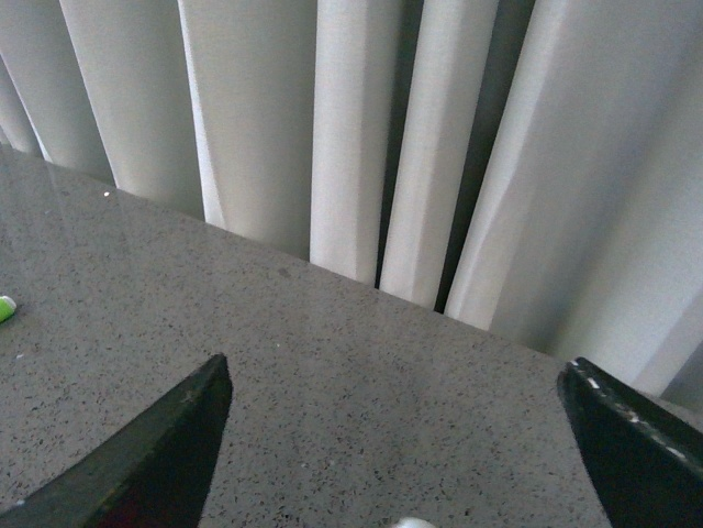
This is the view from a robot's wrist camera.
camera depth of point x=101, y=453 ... 7 cm.
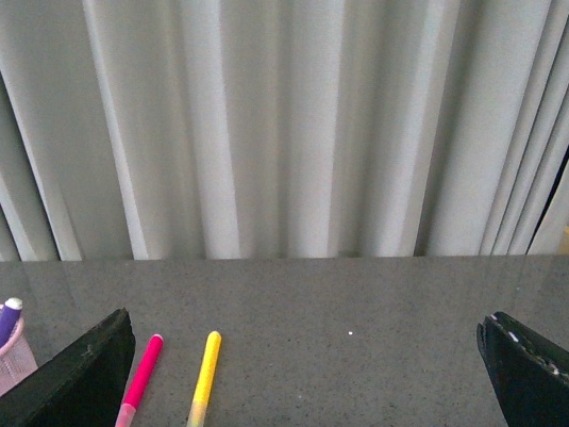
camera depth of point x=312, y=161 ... 60 cm.
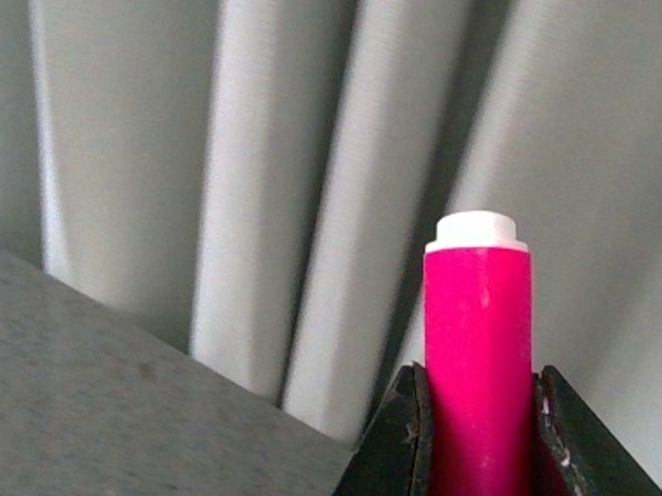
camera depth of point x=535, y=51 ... 24 cm.
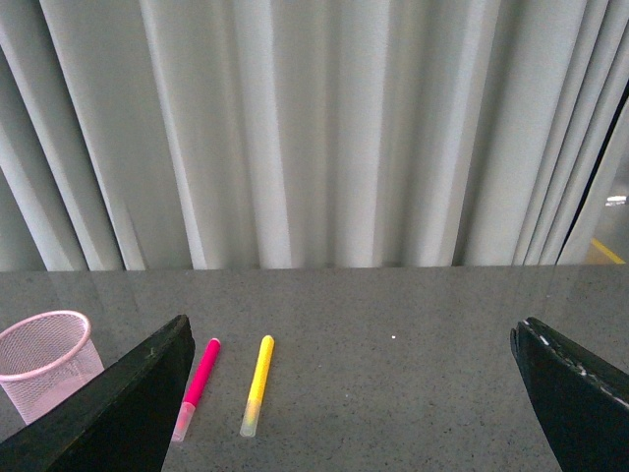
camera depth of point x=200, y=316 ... 56 cm.
